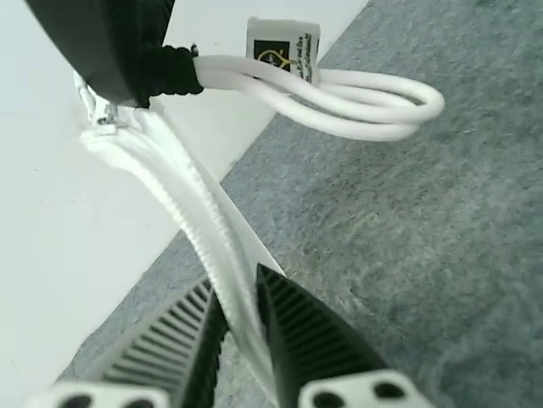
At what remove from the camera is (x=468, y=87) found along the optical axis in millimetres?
271

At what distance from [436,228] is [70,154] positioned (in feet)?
1.522

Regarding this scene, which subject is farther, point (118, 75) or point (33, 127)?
point (33, 127)

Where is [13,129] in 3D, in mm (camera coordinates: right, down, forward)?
(-312, -94, 462)

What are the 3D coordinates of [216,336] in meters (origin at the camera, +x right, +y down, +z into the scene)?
(-0.014, 0.034, 0.100)

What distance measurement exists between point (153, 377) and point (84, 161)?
0.506 m

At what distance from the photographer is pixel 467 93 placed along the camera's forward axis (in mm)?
269

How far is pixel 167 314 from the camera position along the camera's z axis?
9.9 cm

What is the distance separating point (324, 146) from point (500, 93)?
0.429 ft

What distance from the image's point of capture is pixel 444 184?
0.803ft

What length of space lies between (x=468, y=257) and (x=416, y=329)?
0.050m

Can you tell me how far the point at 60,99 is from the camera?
479 mm

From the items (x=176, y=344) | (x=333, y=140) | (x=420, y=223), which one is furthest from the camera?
(x=333, y=140)

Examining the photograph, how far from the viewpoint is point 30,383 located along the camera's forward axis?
568 mm

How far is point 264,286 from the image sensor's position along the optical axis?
0.370ft

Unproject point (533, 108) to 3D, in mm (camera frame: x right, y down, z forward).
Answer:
(161, -61, 235)

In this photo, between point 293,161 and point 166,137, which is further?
point 293,161

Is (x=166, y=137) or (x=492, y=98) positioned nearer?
(x=166, y=137)

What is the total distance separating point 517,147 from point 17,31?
1.661 feet

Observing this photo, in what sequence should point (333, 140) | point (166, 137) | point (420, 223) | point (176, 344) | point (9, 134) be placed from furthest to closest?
1. point (9, 134)
2. point (333, 140)
3. point (420, 223)
4. point (166, 137)
5. point (176, 344)

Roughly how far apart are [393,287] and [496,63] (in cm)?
17.5

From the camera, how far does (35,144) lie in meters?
0.480

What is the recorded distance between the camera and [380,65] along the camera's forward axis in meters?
0.346
